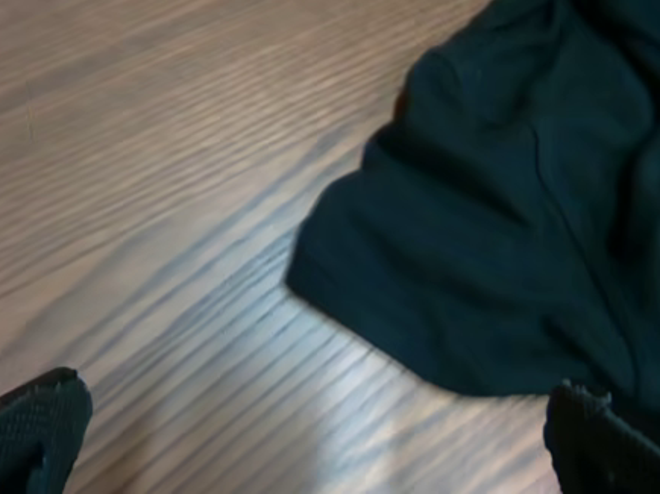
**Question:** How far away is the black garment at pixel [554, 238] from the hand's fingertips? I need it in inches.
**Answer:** 7 inches.

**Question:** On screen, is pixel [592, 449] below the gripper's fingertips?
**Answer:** Yes.

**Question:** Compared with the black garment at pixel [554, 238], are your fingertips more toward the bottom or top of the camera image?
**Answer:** Bottom.

